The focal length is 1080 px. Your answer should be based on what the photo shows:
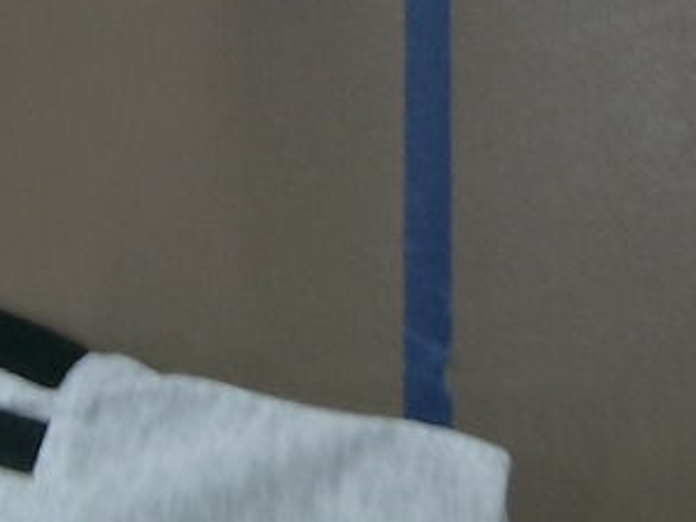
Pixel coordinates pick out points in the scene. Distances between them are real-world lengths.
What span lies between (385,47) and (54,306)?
89mm

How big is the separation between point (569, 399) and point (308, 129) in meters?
0.081

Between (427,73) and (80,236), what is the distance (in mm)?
82

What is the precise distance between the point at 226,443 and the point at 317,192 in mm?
56

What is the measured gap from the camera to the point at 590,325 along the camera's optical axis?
0.210m

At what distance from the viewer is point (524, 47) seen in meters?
0.232

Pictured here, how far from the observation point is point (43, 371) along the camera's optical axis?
227 millimetres

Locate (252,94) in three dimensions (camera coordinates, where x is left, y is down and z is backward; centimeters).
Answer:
(2.1, -3.6, -24.1)

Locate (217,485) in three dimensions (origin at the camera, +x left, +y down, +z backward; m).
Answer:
(0.025, 0.043, -0.210)

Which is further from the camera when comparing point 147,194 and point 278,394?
point 147,194

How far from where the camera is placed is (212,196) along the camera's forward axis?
23.5 centimetres

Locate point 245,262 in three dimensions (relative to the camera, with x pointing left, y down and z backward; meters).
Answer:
(0.021, 0.000, -0.228)

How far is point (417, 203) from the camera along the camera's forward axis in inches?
8.86

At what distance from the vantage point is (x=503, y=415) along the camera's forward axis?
207 millimetres

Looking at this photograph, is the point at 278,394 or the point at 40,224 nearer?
the point at 278,394

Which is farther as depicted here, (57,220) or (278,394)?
(57,220)

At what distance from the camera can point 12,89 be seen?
0.252m

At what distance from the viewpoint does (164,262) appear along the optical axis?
232 millimetres

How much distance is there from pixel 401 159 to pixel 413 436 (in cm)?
6.0

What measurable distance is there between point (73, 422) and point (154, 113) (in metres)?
0.070

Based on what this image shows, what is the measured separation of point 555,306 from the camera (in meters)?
0.213
